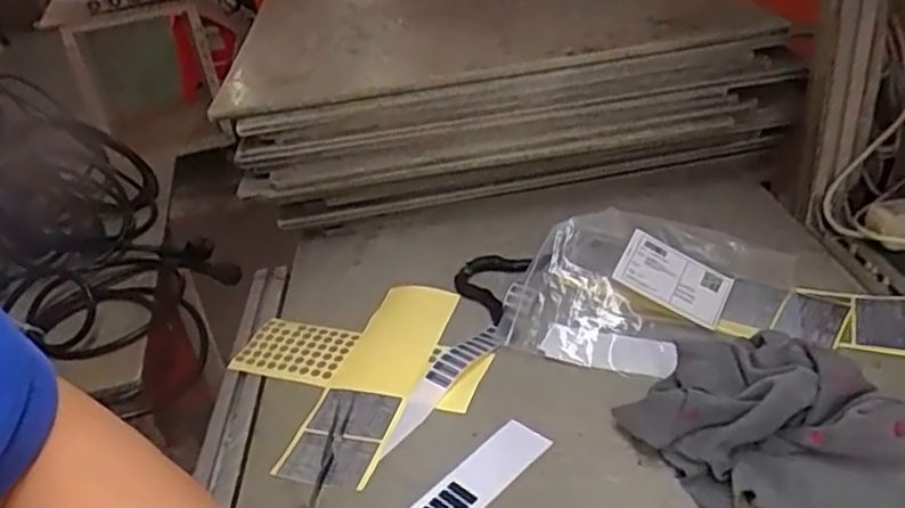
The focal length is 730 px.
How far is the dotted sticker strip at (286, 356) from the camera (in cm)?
74.8
